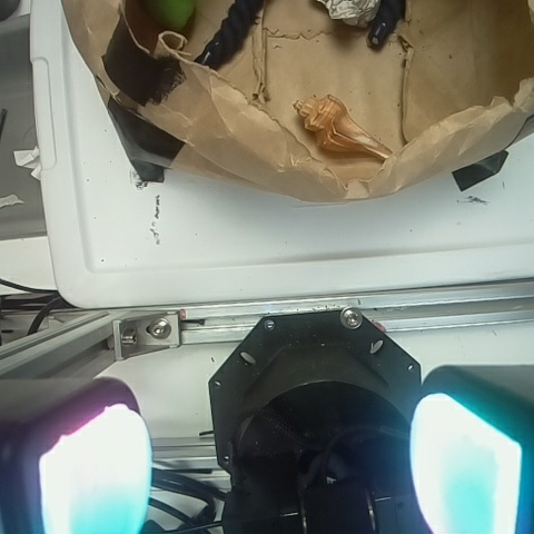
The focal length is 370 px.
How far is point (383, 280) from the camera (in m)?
0.277
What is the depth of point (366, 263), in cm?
27.7
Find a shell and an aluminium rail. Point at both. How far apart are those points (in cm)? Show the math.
Shell: at (339, 126), depth ≈ 24.9 cm
Aluminium rail: at (225, 333), depth ≈ 28.9 cm
Offset in the image plane ≈ 16.9 cm
Depth offset = 28.9 - 24.9 = 4.0 cm
Distance = sqrt(offset in the image plane^2 + depth offset^2) = sqrt(16.9^2 + 4.0^2) = 17.4 cm
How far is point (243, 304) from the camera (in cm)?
28.6
